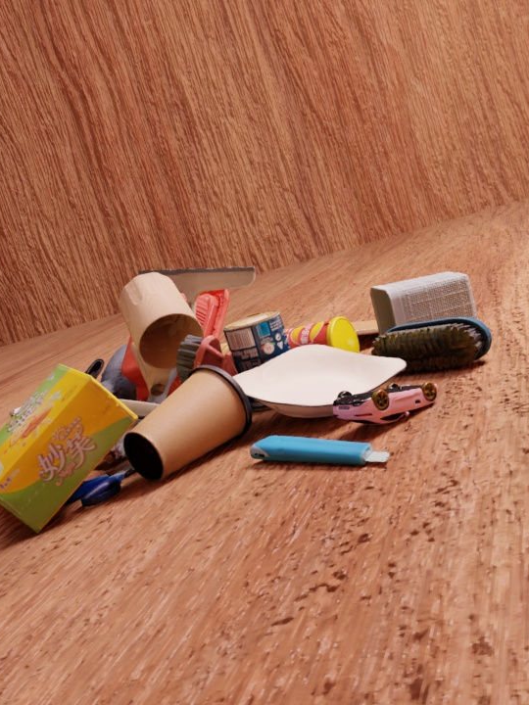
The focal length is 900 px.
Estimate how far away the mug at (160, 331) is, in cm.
113.5
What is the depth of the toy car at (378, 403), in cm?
89.4
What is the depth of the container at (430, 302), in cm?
118.3
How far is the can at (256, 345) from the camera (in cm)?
112.5
